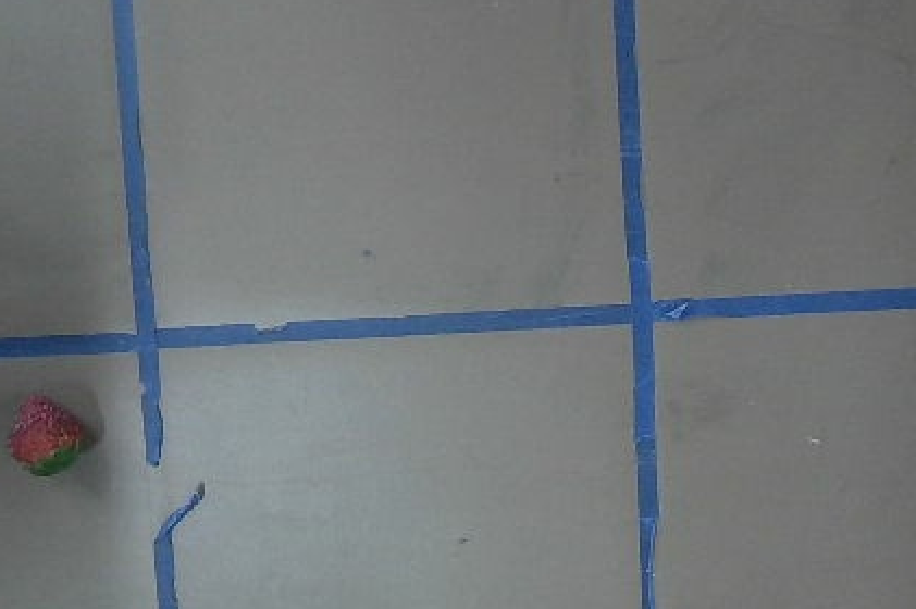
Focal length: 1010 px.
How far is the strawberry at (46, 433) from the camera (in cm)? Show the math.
Real size: about 3.3 cm
Endpoints: (21, 465), (66, 409)
Size in pixels = sqrt((66 - 21)^2 + (465 - 409)^2) = 72 px
Distance from the camera = focal length * real size / size in pixels = 1010 * 3.3 / 72 = 46.3 cm
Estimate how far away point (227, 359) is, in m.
0.499
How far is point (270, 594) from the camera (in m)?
0.508
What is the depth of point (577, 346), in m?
0.493
